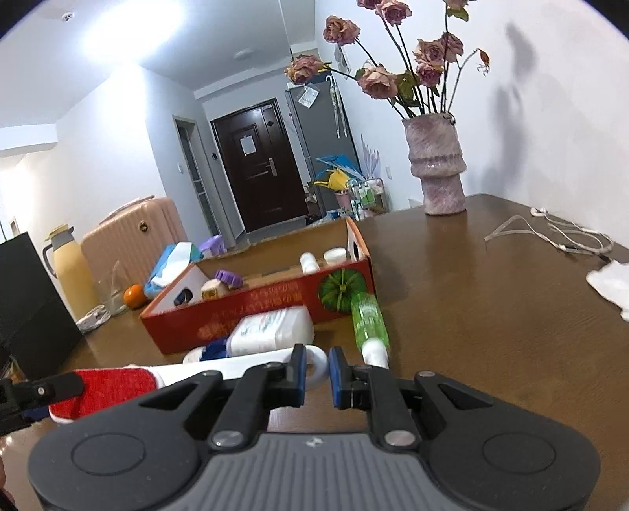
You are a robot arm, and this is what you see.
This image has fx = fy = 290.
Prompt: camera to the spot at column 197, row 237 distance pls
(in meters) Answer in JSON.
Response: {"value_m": 3.20}

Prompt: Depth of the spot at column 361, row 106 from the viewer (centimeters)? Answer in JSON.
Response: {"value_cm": 197}

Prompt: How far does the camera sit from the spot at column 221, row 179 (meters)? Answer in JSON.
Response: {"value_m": 4.41}

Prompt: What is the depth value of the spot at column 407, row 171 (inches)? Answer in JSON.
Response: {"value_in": 59}

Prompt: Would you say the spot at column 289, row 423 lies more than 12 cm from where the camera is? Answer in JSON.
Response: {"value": true}

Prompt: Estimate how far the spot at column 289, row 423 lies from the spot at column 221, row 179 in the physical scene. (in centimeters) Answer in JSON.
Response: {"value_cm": 482}

